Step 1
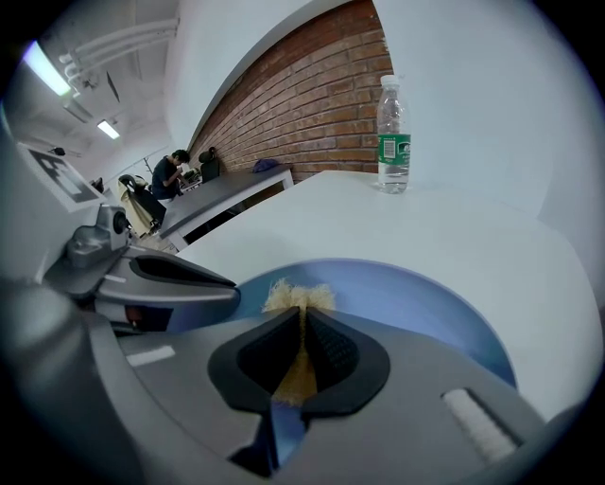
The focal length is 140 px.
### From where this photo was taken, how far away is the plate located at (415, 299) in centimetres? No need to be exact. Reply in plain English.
The picture puts the plate located at (415, 299) at a depth of 9 cm.

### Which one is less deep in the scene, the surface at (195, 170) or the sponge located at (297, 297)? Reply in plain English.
In the comparison between the surface at (195, 170) and the sponge located at (297, 297), the closer to the camera is the sponge located at (297, 297).

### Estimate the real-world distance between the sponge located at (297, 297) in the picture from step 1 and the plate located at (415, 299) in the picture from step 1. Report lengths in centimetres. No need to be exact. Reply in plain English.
The sponge located at (297, 297) in the picture from step 1 and the plate located at (415, 299) in the picture from step 1 are 10 cm apart.

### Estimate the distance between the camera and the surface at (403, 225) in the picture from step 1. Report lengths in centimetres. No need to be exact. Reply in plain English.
Looking through the camera, the surface at (403, 225) in the picture from step 1 is about 19 cm away.

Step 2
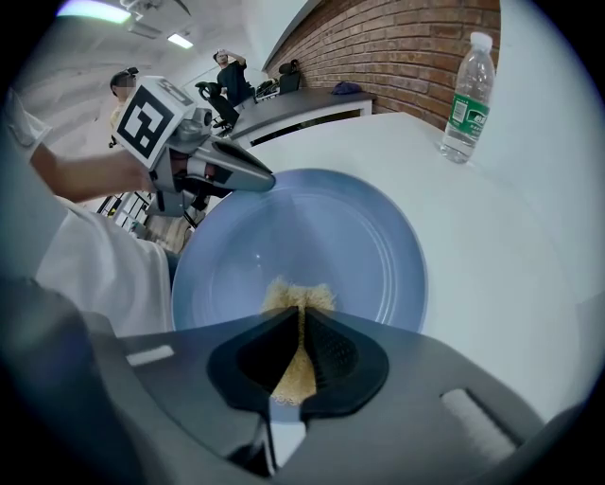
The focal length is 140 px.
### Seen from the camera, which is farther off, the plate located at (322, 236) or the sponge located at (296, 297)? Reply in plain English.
Seen from the camera, of the plate located at (322, 236) and the sponge located at (296, 297) the further one is the plate.

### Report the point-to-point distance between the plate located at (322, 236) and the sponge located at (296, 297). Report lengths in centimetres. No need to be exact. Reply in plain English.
As the crow flies, the plate located at (322, 236) to the sponge located at (296, 297) is 7 cm.

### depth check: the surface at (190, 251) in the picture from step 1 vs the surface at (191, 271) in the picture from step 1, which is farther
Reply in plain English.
As for the surface at (190, 251) in the picture from step 1 and the surface at (191, 271) in the picture from step 1, the farther away is the surface at (190, 251) in the picture from step 1.

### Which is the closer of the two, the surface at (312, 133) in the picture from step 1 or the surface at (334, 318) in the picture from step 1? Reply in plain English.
Looking at the surface at (312, 133) in the picture from step 1 and the surface at (334, 318) in the picture from step 1, the camera sits closer to the surface at (334, 318) in the picture from step 1.

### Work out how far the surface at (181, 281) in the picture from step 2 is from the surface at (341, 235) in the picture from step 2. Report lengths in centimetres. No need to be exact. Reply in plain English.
Between the surface at (181, 281) in the picture from step 2 and the surface at (341, 235) in the picture from step 2, the distance is 21 cm.

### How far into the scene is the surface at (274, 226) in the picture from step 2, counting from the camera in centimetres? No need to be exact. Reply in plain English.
The surface at (274, 226) in the picture from step 2 has a depth from the camera of 19 cm.

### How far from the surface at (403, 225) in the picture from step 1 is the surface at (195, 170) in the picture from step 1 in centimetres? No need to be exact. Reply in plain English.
The direct distance between the surface at (195, 170) in the picture from step 1 and the surface at (403, 225) in the picture from step 1 works out to 289 cm.

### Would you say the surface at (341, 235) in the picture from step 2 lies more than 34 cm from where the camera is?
no

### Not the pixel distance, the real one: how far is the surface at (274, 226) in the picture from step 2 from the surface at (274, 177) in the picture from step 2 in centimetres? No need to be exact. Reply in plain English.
A straight line from the surface at (274, 226) in the picture from step 2 to the surface at (274, 177) in the picture from step 2 would be 7 cm long.

